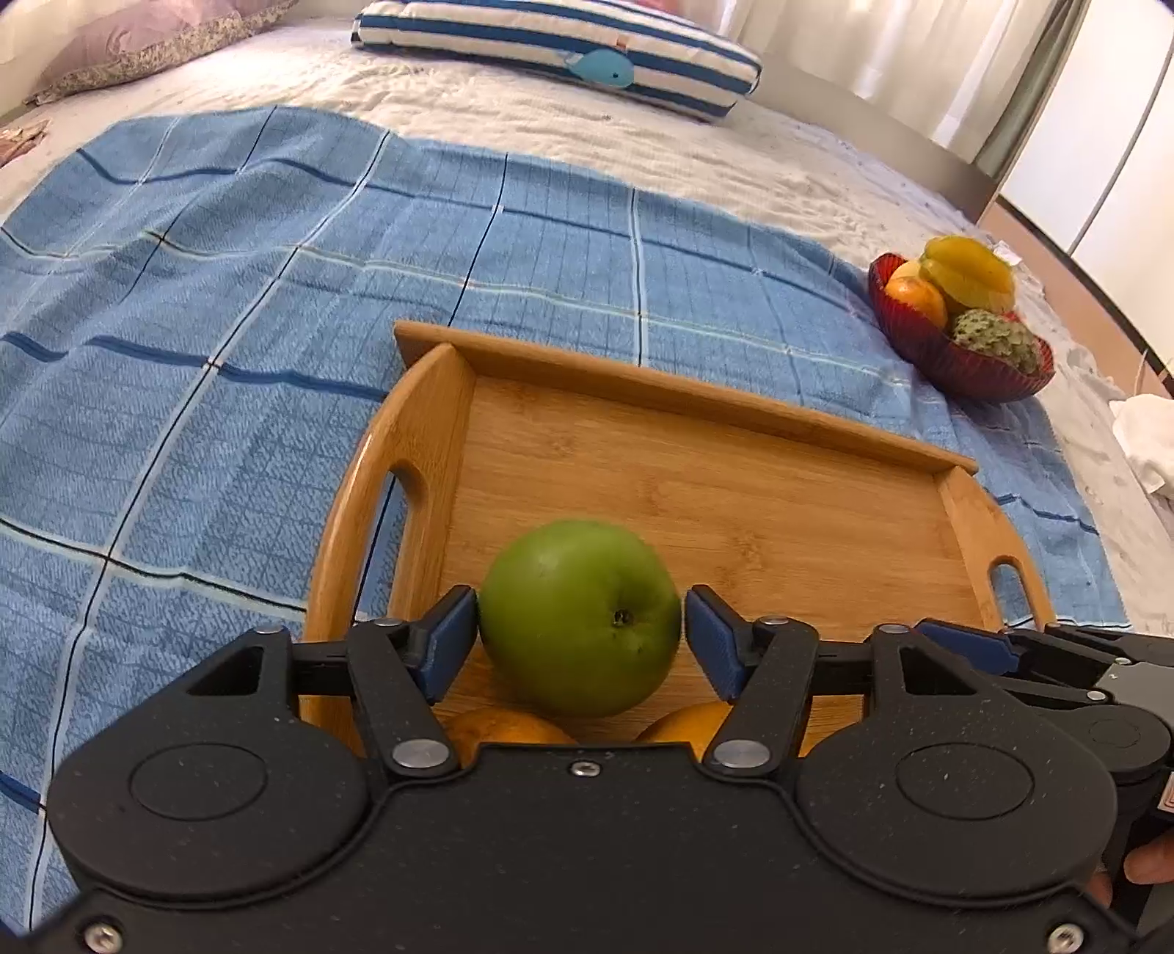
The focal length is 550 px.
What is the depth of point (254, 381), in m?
0.218
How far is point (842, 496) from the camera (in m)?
0.275
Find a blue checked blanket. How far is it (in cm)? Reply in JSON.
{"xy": [205, 282], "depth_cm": 24.4}
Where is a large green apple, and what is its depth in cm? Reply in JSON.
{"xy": [580, 607], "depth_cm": 12.6}
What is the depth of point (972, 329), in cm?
38.6
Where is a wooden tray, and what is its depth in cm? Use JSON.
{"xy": [837, 525], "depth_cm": 26.0}
